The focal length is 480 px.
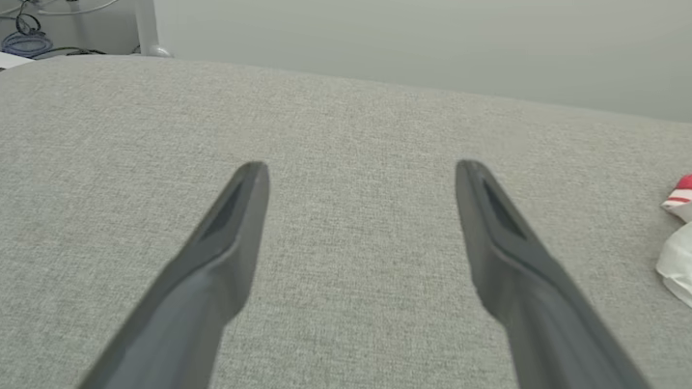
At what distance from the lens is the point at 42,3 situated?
1.332m

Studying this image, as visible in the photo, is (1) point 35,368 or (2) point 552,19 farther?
(2) point 552,19

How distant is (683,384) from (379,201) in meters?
0.165

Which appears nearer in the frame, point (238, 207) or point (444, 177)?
point (238, 207)

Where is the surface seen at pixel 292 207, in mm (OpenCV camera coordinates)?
(-30, 7, 268)

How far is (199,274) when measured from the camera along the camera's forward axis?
76mm

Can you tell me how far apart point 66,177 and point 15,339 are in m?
0.109

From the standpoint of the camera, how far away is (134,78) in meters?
0.378

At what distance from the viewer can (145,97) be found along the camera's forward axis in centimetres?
34.9

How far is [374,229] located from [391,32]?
42.6cm

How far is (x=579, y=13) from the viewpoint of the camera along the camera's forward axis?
574mm

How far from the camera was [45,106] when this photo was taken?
1.102ft

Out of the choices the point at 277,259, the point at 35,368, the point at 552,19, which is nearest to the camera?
the point at 35,368

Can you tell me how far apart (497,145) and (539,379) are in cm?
29.1

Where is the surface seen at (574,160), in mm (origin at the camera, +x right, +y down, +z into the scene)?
(163, -24, 335)

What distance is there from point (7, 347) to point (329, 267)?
141 mm

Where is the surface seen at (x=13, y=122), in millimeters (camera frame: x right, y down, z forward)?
(-232, -50, 318)

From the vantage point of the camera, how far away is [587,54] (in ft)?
1.997

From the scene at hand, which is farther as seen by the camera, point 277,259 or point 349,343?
point 277,259

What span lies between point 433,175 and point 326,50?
1.294ft

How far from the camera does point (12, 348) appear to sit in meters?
0.195

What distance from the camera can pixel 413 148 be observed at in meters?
0.323

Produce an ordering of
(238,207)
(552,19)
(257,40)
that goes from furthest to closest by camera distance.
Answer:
1. (257,40)
2. (552,19)
3. (238,207)
